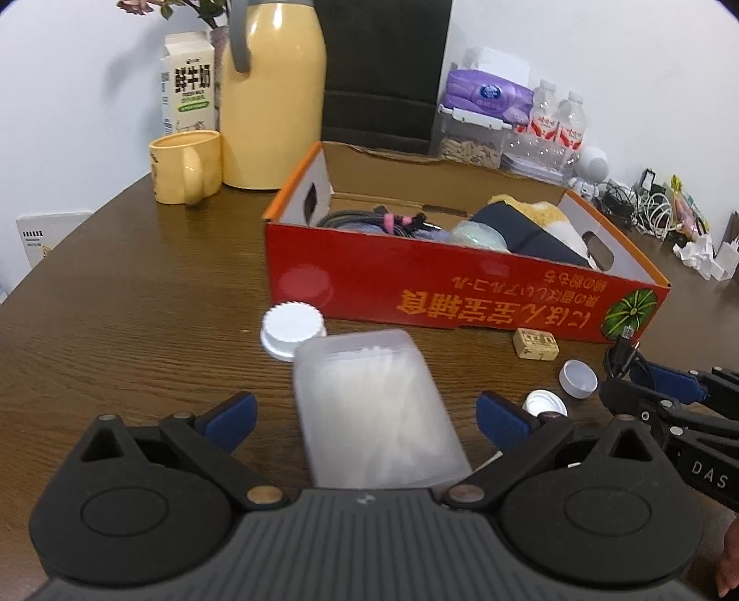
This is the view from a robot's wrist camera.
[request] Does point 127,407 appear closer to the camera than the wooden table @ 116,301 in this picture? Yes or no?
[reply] Yes.
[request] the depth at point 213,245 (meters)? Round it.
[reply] 0.30
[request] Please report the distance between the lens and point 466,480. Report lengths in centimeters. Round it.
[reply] 6
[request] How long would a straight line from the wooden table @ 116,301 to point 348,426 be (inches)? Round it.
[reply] 9
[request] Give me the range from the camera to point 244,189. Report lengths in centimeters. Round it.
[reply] 41
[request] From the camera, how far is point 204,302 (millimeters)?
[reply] 240
